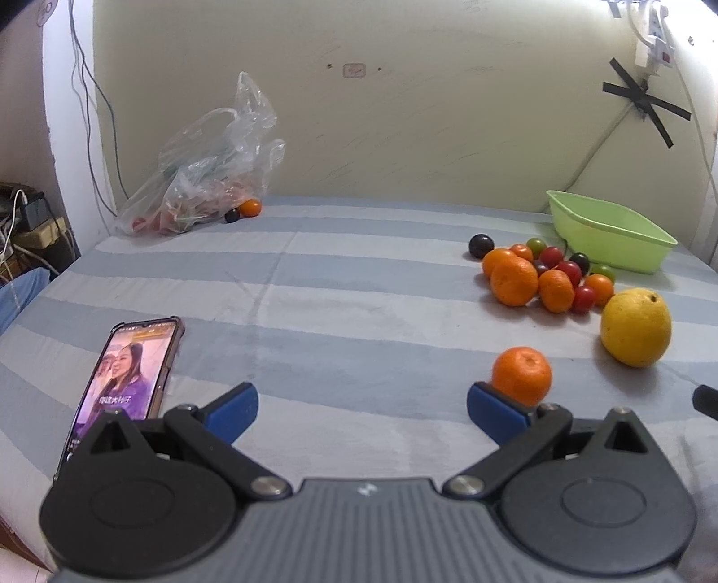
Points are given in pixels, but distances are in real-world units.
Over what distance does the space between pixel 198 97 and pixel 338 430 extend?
1.904 feet

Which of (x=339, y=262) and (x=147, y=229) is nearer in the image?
(x=339, y=262)

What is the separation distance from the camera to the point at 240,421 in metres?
0.11

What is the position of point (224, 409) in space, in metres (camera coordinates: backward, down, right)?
(-0.103, 0.034, -0.048)

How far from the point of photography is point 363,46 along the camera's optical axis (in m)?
0.39

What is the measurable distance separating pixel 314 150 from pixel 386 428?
0.46m

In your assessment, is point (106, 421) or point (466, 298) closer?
point (106, 421)

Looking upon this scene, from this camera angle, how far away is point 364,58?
39.7cm

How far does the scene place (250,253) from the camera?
0.35m

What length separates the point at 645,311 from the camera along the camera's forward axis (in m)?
0.17

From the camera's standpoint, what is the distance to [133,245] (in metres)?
0.39

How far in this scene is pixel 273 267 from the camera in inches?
12.71

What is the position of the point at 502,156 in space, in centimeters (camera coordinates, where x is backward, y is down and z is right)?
(-46.1, -24.2, 21.6)

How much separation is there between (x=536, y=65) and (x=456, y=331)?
45.0 centimetres

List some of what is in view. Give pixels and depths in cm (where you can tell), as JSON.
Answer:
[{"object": "lone mandarin", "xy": [521, 376], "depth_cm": 16.9}, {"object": "clear plastic bag", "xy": [206, 175]}, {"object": "empty green basin", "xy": [610, 236], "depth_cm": 29.5}, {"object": "phone", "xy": [125, 371], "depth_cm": 19.2}, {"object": "large yellow citrus", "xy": [636, 328], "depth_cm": 17.8}]

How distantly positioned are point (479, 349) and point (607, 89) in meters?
0.51

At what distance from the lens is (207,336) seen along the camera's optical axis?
23.8 cm
